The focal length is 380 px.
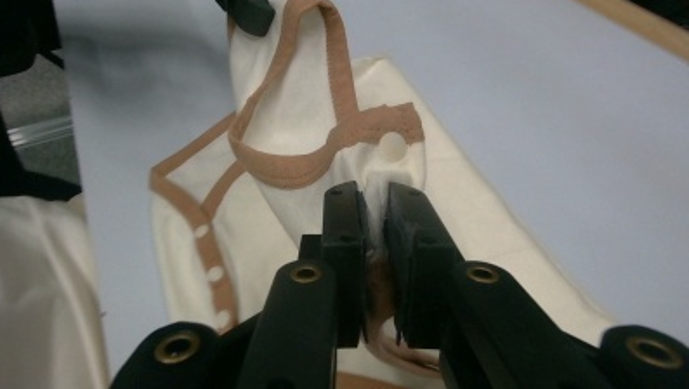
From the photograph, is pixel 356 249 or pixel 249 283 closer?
pixel 356 249

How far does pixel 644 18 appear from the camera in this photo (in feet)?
1.439

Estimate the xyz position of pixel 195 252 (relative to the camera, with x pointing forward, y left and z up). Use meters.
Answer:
(0.214, 0.086, -0.033)

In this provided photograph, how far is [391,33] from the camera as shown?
36.1 cm

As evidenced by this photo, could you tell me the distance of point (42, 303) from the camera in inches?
8.20

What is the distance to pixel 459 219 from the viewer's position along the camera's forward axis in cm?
23.4

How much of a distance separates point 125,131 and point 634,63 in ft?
1.424

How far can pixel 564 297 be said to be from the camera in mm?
206

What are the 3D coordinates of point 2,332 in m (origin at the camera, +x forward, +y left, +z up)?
(0.186, 0.174, -0.070)

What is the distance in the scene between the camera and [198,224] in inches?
8.74

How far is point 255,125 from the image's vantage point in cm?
18.2

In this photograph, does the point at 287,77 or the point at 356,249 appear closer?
the point at 356,249

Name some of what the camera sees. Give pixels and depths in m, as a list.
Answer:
- snaps (214, 275): 0.204 m

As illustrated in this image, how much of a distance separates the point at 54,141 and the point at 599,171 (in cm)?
128.5

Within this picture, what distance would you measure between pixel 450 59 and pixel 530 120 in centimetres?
9.2

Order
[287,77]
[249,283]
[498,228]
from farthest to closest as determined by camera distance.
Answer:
[498,228] > [249,283] > [287,77]

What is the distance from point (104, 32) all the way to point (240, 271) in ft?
0.969

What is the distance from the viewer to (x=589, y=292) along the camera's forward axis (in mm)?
209
